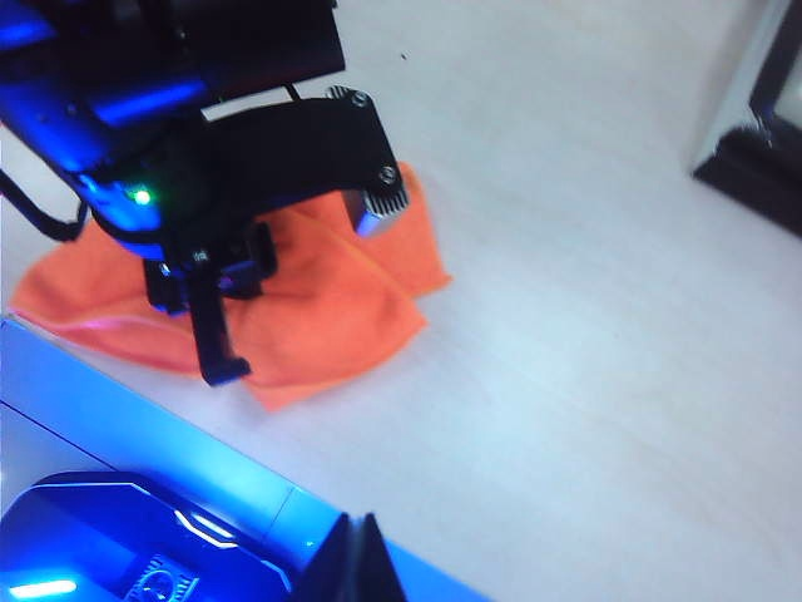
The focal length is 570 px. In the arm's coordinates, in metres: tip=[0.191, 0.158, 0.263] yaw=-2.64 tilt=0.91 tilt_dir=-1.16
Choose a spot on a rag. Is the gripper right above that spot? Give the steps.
Rag: at (326, 312)
Where the gripper would land: (344, 511)
Offset right in the image ≈ -0.018 m
Offset up in the image ≈ 0.109 m
Image right, in the arm's axes = (cos(yaw), sin(yaw)) = (cos(-2.64), sin(-2.64)) = (-0.877, -0.481)
Image up, in the arm's axes = (-sin(yaw), cos(yaw)) = (0.481, -0.877)
Move = offset right × image right + offset up × image up = -0.018 × (-0.877, -0.481) + 0.109 × (0.481, -0.877) = (0.068, -0.087) m
New position = tip + move = (0.191, 0.158) + (0.068, -0.087) = (0.259, 0.071) m
Length of the move = √(0.068² + (-0.087)²) = 0.110 m
Lined up (within 0.02 m)? 0.110 ≥ 0.02, so no
